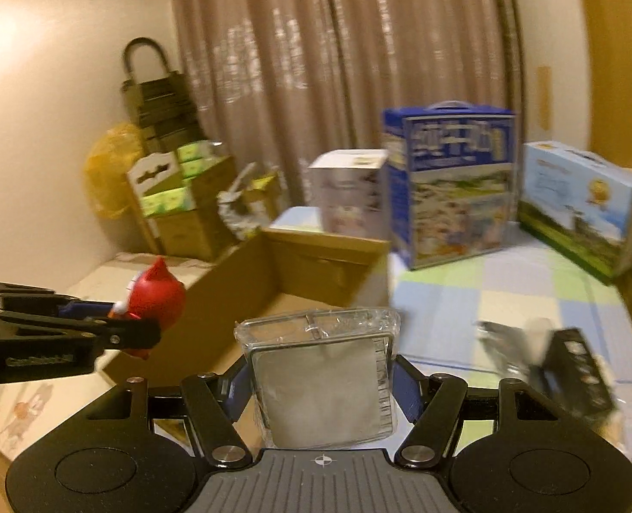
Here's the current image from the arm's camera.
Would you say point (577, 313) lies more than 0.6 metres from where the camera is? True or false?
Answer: False.
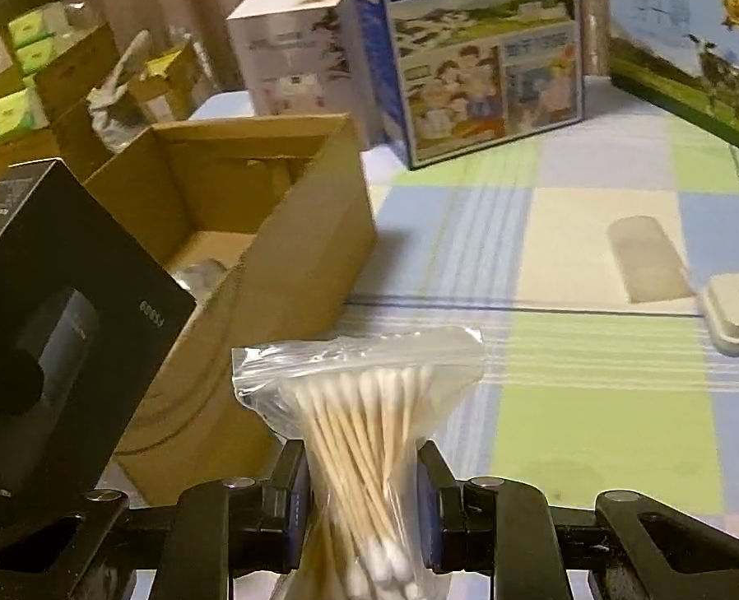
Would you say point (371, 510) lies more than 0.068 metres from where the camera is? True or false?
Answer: True.
